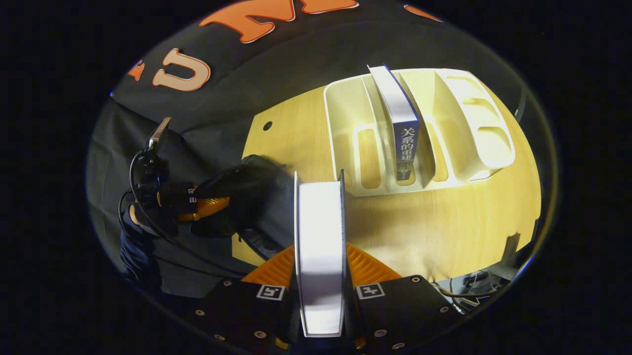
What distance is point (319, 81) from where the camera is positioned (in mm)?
515

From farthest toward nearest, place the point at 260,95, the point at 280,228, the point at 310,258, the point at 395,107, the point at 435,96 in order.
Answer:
the point at 260,95, the point at 280,228, the point at 435,96, the point at 395,107, the point at 310,258

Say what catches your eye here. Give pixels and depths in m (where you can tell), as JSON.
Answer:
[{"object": "cream bookshelf", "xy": [444, 123], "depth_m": 0.269}, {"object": "schoolbag", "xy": [256, 197]}]

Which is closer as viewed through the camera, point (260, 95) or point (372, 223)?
point (372, 223)

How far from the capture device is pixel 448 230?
0.793ft

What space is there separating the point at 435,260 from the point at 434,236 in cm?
6.4

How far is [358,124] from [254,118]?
2.054 feet

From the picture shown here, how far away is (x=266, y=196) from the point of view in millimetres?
467

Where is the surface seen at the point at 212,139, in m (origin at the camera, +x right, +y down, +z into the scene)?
(-0.699, -0.319, 0.845)

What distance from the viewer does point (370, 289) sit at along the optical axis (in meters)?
0.060

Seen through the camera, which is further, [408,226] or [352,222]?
[352,222]

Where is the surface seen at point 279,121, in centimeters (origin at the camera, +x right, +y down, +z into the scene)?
(-16.8, -29.7, 62.6)

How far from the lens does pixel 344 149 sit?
0.340m

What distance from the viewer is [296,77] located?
481 mm

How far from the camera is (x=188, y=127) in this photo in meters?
0.679

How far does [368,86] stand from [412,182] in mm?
253

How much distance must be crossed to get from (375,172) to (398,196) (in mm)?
87

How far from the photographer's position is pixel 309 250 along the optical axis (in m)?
0.108
